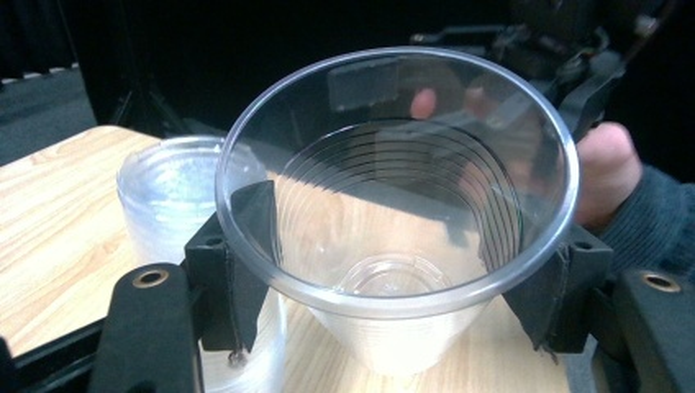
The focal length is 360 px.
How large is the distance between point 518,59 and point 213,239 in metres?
0.176

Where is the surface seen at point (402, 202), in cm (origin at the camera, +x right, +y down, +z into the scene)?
(2.0, 0.2, 13.2)

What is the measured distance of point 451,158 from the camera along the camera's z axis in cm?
11.0

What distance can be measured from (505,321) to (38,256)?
415 mm

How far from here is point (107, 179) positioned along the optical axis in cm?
40.3

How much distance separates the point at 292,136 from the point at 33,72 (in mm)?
2491

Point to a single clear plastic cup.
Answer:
(394,203)

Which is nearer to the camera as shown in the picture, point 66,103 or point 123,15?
point 123,15

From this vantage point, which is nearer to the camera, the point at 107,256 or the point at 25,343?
the point at 25,343

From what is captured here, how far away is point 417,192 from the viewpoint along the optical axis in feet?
0.419

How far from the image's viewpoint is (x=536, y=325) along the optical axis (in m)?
0.080

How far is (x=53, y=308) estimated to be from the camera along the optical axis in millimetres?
269

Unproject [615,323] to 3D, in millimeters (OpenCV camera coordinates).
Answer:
(49, 23, 65)

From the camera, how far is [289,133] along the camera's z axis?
10.1 cm

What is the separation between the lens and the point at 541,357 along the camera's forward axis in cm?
29.4

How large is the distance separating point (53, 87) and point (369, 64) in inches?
95.67

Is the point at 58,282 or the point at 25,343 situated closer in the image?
the point at 25,343

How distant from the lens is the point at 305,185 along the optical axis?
0.392ft
